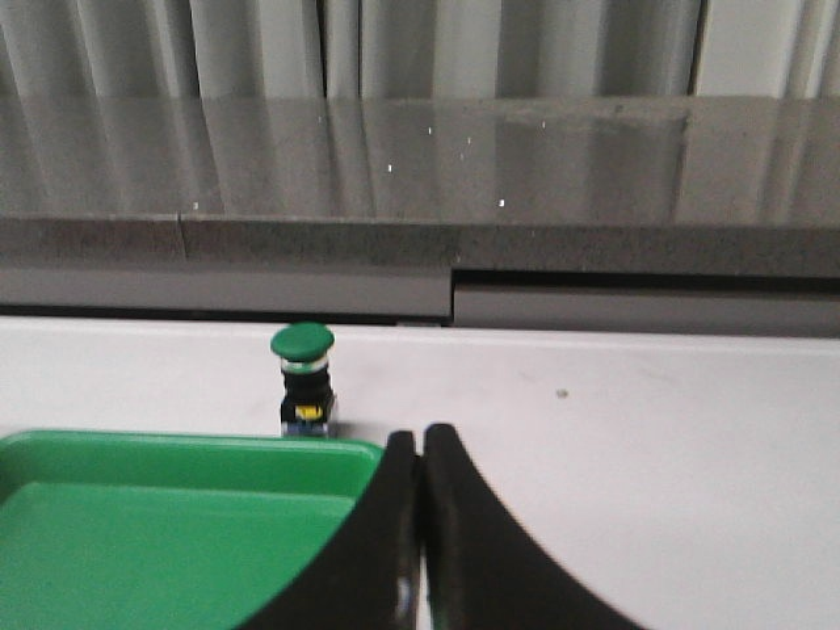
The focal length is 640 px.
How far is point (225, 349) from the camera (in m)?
0.536
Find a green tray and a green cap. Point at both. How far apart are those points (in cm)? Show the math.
Green tray: pixel (129, 530), depth: about 35.7 cm
Green cap: pixel (305, 341), depth: about 38.6 cm
Difference in the image plane: about 13.6 cm
Depth difference = 38.6 - 35.7 = 2.9 cm
Straight-line distance = sqrt(difference in the image plane^2 + depth difference^2) = sqrt(13.6^2 + 2.9^2) = 13.9 cm
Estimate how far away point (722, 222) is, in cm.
49.4
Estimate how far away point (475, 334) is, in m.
0.549
